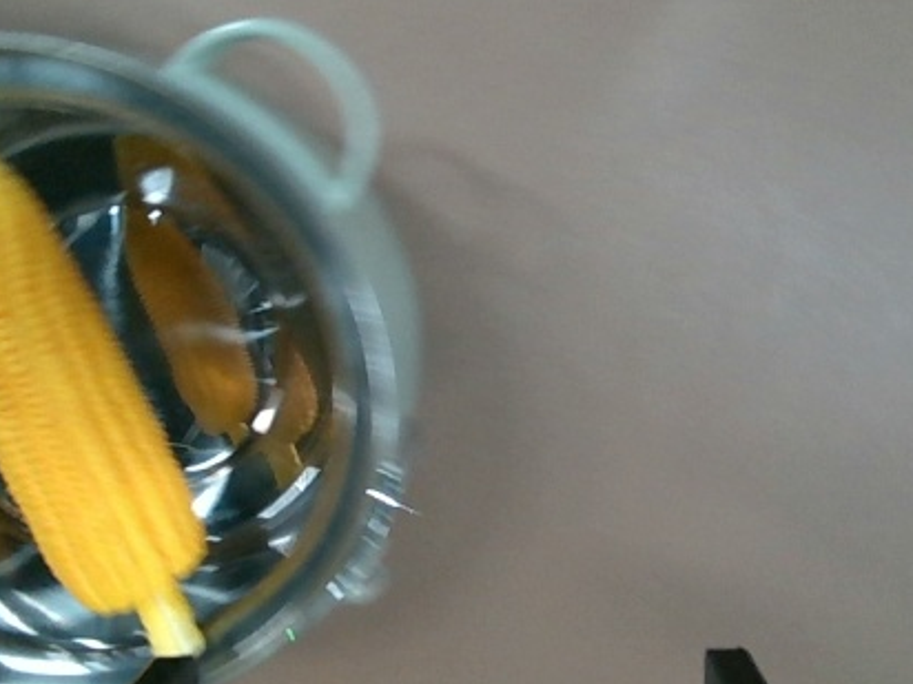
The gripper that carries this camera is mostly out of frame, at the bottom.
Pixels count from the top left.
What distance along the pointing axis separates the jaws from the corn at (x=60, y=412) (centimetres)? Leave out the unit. 12
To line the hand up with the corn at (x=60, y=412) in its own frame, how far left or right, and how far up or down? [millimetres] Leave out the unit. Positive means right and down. [-134, -27]
